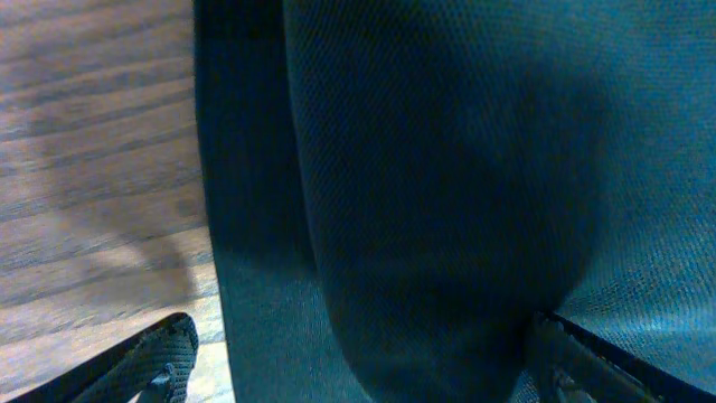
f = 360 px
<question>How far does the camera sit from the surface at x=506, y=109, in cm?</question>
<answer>approx. 9.1 cm</answer>
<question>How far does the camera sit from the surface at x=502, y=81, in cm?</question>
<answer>approx. 9.0 cm</answer>
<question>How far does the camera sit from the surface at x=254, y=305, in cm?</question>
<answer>approx. 10.7 cm</answer>
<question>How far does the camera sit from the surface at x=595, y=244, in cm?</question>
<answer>approx. 10.0 cm</answer>
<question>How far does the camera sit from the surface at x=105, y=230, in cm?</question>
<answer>approx. 9.8 cm</answer>
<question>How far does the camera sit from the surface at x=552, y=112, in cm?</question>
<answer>approx. 9.3 cm</answer>
